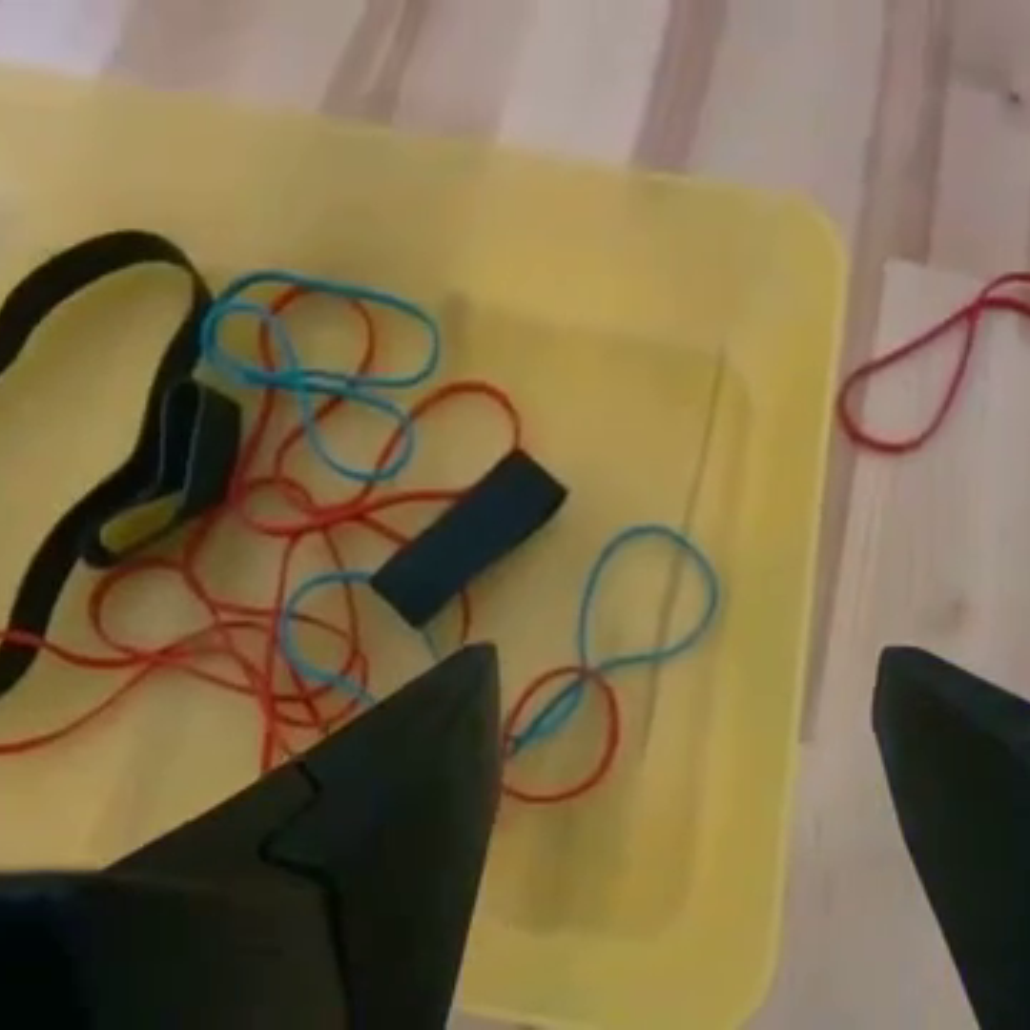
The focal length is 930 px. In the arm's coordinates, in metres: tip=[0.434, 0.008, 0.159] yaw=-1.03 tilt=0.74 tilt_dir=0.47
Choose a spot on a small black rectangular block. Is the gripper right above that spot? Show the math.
Small black rectangular block: pixel (470, 536)
Spot straight below the gripper: (614, 807)
Gap right in the image ≈ -0.038 m
Gap up in the image ≈ 0.066 m
Image right, in the arm's axes = (cos(yaw), sin(yaw)) = (cos(-1.03), sin(-1.03)) = (0.515, -0.857)
Image up, in the arm's axes = (-sin(yaw), cos(yaw)) = (0.857, 0.515)
Move = gap right × image right + gap up × image up = -0.038 × (0.515, -0.857) + 0.066 × (0.857, 0.515) = (0.037, 0.067) m
Target = tip + move = (0.434, 0.008) + (0.037, 0.067) = (0.471, 0.075) m
Length of the move = √(0.037² + 0.067²) = 0.077 m
Lined up (within 0.02 m)? 0.077 ≥ 0.02, so no
